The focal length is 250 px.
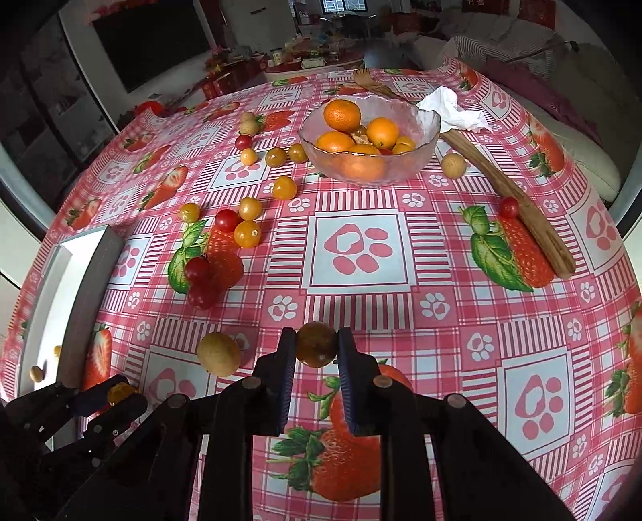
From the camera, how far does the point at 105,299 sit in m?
0.20

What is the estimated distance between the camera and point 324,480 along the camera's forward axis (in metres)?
0.10

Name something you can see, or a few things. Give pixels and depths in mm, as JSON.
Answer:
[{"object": "pale round fruit", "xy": [218, 353], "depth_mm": 129}, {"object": "dark brownish tomato", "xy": [315, 345], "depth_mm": 108}]

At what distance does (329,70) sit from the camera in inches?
45.89

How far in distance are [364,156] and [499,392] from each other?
0.18 meters

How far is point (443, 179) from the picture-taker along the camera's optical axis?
19.7 centimetres

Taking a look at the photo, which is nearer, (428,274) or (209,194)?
(428,274)

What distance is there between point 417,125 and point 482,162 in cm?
7.6

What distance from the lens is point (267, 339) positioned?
15.2 cm

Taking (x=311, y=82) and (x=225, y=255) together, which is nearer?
(x=225, y=255)

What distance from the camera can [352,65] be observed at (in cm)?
121.1

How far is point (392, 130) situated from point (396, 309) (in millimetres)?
172

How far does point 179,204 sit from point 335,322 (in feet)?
0.75

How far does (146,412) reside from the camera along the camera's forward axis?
13.4 cm

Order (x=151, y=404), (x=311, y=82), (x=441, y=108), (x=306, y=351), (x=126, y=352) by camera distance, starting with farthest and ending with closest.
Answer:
(x=311, y=82)
(x=441, y=108)
(x=126, y=352)
(x=151, y=404)
(x=306, y=351)

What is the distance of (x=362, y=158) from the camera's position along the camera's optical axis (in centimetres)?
15.5

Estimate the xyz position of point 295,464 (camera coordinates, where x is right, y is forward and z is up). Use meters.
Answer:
(-0.011, 0.109, -0.108)

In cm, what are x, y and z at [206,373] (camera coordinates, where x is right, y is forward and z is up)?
(-7.3, 14.6, -6.7)
